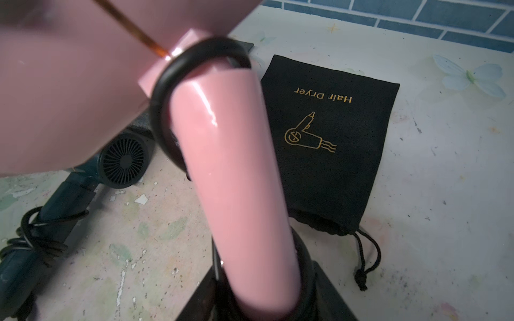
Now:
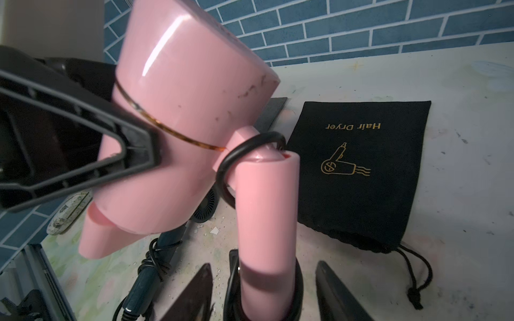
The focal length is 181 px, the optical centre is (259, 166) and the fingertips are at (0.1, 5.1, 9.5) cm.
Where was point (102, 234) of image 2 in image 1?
out of view
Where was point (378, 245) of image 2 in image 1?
[336, 227]
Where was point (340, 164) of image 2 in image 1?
[306, 135]
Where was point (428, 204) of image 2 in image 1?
[382, 187]
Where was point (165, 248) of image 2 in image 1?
[54, 223]
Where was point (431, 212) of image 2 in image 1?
[384, 196]
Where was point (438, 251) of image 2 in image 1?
[386, 234]
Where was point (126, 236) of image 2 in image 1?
out of view
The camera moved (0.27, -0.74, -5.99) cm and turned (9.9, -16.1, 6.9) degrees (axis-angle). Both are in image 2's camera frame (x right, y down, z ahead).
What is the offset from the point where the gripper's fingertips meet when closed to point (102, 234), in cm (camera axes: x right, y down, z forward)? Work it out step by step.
Same point in image 1: out of view, so can't triangulate
Depth ≈ 10.5 cm
Right of the camera ≈ -9.1 cm
Down from the camera ≈ 3.7 cm
From the fingertips = (right, down, depth) - fingertips = (-9.1, 3.7, 10.5) - (0.1, 5.1, 9.5) = (-9.2, -1.4, 1.0) cm
Between the fingers? no
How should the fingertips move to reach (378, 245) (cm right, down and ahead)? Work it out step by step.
Same point in image 1: (336, 227)
Lens distortion: small
Without the rotation = (336, 227) rotated by (-9.9, 16.1, -6.9) degrees = (429, 265)
Shift in x = 429 - 378 = 51 px
Pixels from centre = 429 - 259 = 170 px
Depth = (focal length · move right - pixels from centre · move ahead) / shift = (181 · 0.27 - 170 · (-5.99)) / 51 = (48.87 - (-1018.3)) / 51 = 1067.17 / 51 = 20.9 cm
Right of the camera ≈ 13.8 cm
Down from the camera ≈ 8.6 cm
From the fingertips = (right, down, depth) - fingertips = (13.8, 8.6, 20.9) - (0.1, 5.1, 9.5) = (13.7, 3.5, 11.4) cm
Between the fingers? no
